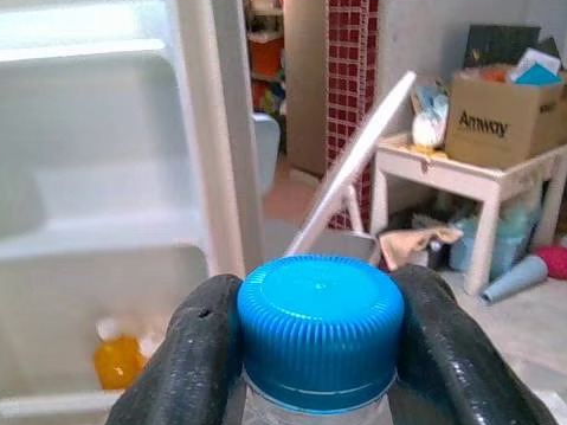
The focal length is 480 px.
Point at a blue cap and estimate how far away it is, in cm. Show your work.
Location: (320, 316)
Opposite edges: (243, 333), (399, 333)
Span in the image = 399 - 243 = 156 px
Real span ≈ 2.7 cm
Depth = focal length · real span / span in the image = 480 · 2.7 / 156 = 8.3 cm
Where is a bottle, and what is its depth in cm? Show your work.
Location: (116, 361)
Opposite edges: (117, 321), (117, 388)
Span in the image = 388 - 321 = 67 px
Real span ≈ 9.8 cm
Depth = focal length · real span / span in the image = 480 · 9.8 / 67 = 70.2 cm
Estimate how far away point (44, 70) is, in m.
0.50
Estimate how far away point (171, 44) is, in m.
0.44
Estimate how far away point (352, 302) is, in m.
0.08
